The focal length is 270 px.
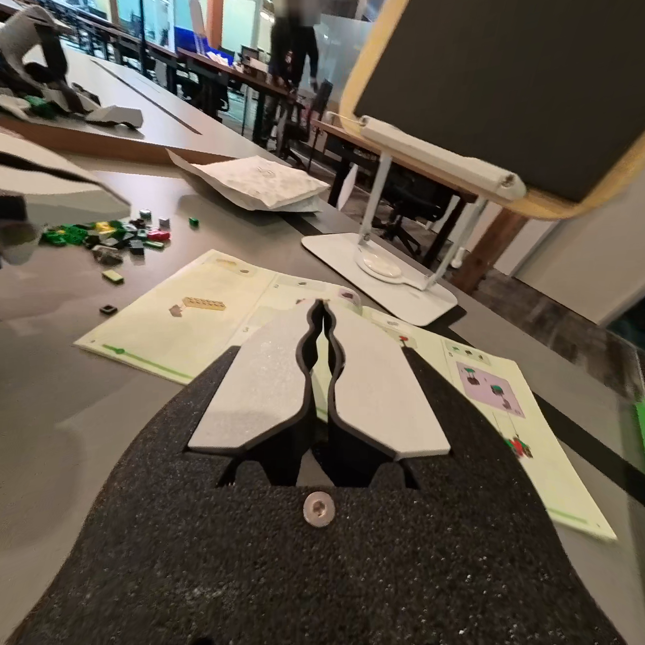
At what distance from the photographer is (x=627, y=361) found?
2303mm

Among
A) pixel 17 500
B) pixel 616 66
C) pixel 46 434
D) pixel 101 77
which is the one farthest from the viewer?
pixel 101 77

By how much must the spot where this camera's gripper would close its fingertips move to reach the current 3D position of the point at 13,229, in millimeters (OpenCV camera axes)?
(-170, -42, 6)

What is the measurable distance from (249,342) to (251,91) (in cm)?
492.3

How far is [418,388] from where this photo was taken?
3.12 inches

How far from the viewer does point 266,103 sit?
2955 mm

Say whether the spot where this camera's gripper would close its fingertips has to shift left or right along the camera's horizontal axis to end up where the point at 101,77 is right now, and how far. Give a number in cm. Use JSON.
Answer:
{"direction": "left", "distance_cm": 66.3}

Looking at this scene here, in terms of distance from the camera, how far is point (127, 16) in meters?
4.19

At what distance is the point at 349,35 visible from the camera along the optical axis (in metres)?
3.87

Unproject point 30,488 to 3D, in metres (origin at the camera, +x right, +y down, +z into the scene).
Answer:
(-0.130, 0.074, 0.121)

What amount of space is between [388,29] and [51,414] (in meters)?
0.51

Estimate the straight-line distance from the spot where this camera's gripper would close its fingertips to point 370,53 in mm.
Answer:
400

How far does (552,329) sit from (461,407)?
117.59 inches

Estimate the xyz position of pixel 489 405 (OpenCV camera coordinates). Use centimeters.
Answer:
(15.9, 7.9, 25.8)

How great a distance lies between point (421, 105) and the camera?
1.024ft

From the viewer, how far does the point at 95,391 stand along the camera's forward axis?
16.0 cm

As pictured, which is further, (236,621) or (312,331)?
(312,331)

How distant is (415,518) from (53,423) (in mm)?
184

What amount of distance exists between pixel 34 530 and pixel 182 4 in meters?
6.60

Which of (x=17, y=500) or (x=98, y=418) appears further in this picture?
(x=98, y=418)

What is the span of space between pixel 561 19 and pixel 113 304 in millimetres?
459

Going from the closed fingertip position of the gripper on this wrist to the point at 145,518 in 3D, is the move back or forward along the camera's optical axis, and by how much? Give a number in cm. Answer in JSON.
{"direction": "back", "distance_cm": 9.2}

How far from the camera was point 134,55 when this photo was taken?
13.373ft

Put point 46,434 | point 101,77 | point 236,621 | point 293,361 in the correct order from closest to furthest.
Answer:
1. point 236,621
2. point 293,361
3. point 46,434
4. point 101,77

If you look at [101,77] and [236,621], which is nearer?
[236,621]

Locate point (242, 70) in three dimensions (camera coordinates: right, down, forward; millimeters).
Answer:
(-814, -2568, 2760)

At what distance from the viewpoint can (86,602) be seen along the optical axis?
39 mm
